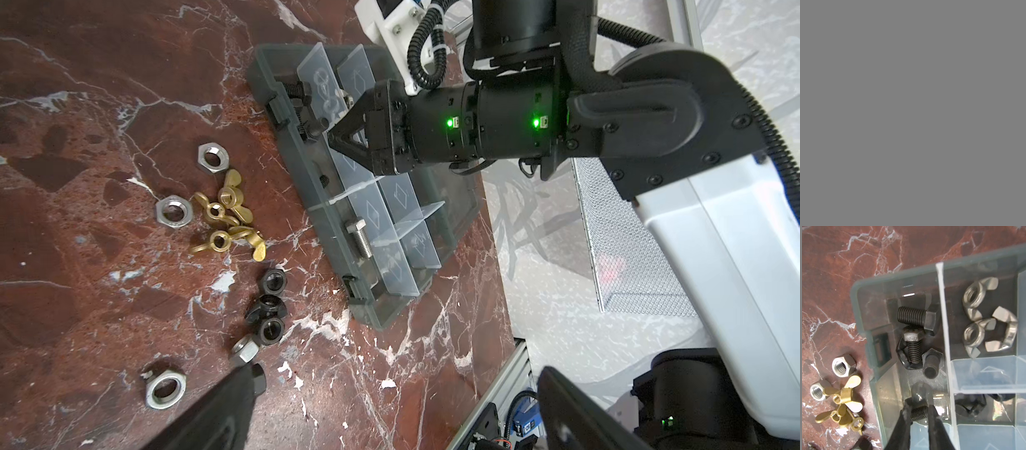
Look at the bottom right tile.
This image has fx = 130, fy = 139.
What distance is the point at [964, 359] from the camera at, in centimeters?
13.0
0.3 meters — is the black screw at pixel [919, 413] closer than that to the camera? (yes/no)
Yes.
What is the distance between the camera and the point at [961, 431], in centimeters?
14.4
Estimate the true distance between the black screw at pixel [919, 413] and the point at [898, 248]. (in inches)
6.5
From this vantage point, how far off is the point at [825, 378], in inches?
7.1
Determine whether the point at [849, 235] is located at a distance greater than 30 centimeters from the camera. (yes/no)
No.
